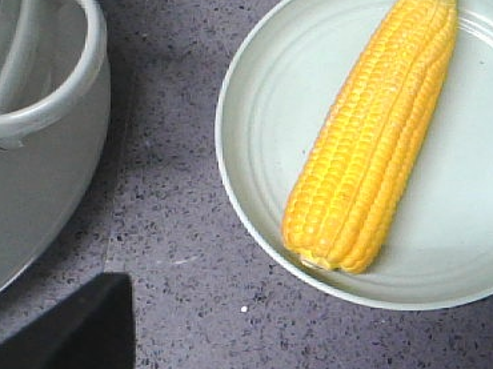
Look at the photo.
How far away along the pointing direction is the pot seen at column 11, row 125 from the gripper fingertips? 13.6 cm.
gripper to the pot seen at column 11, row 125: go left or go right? Left.
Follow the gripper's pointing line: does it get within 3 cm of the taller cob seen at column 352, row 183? No.
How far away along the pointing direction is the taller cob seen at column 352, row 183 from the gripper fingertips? 18.0 cm.
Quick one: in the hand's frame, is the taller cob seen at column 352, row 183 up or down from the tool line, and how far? 4.8 cm down.
